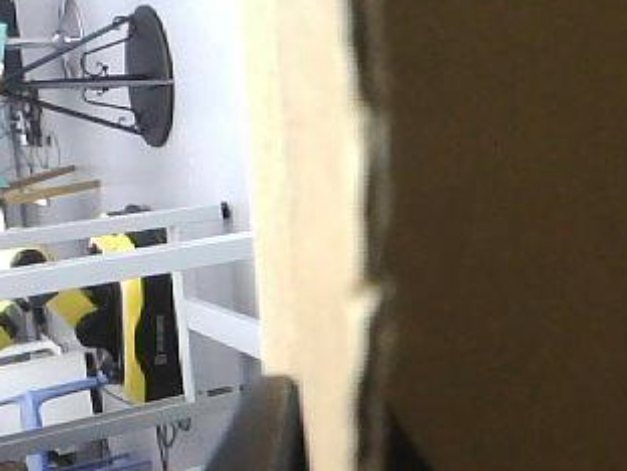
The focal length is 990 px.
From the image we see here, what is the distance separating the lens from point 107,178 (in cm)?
442.2

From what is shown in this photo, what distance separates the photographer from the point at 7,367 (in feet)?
14.85

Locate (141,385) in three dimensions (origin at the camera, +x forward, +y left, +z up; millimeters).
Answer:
(3571, 612, -532)

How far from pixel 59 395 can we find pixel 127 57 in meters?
1.62

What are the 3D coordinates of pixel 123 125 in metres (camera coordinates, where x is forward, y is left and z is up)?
(4.006, 0.770, 0.445)

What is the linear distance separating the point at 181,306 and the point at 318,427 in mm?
3411

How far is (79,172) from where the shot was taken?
480.8cm

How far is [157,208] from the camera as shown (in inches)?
152.82

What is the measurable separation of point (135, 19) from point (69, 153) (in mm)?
1392

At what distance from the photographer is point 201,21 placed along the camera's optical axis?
3.22 metres

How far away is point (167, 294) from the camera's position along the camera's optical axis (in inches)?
140.75

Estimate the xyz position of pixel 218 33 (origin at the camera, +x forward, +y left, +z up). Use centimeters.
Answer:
(312.0, 30.3, 64.2)

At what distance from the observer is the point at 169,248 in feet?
7.13

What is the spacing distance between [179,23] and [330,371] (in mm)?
3388

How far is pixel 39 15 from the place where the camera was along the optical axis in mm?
4920

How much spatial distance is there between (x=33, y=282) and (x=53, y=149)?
3.55 metres

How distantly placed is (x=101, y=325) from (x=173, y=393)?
1.277 feet

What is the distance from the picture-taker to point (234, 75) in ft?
10.05
